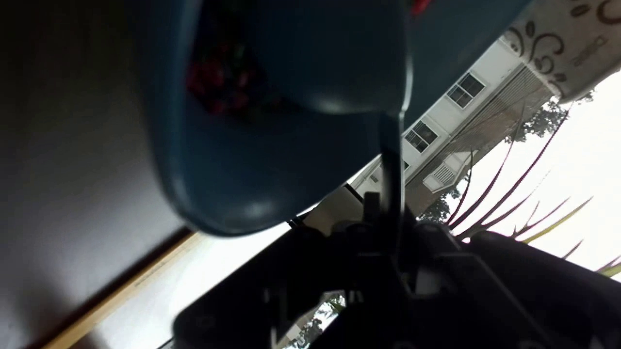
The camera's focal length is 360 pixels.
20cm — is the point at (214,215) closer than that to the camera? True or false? true
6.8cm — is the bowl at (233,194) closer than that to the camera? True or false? false
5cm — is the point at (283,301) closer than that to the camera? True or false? false
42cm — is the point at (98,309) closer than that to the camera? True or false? true
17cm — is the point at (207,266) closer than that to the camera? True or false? false
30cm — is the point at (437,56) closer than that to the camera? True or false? true
